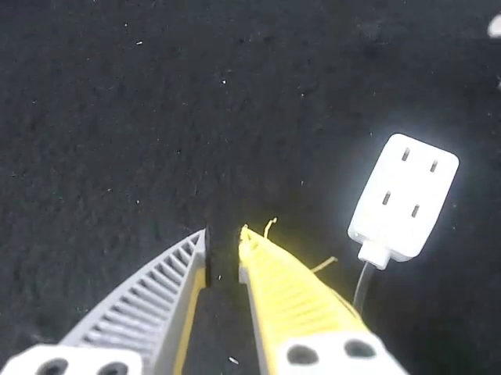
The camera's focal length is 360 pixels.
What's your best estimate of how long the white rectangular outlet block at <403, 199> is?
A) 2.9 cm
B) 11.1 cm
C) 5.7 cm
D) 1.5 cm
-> C
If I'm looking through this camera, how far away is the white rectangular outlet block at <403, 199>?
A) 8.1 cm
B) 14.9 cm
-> B
